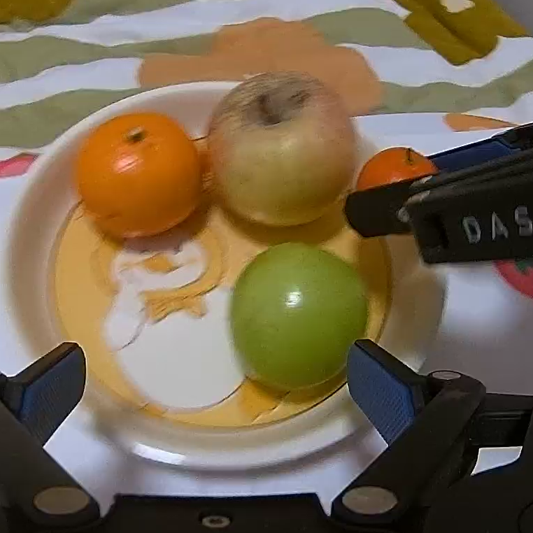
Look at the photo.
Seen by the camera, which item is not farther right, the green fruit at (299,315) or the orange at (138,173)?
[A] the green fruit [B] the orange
B

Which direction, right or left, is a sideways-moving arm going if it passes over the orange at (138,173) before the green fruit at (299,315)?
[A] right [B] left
A

